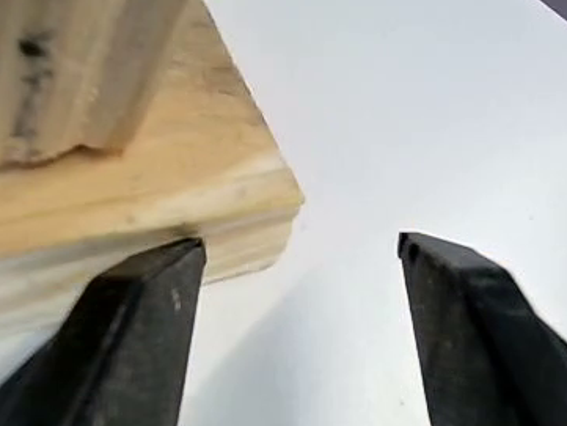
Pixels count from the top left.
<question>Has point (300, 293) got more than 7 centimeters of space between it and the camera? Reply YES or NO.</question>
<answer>YES</answer>
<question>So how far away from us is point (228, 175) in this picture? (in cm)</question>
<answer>10 centimeters from the camera.</answer>
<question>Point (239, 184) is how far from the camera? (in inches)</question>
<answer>I'd say 4 inches.</answer>
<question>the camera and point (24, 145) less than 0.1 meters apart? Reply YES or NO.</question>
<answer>YES</answer>
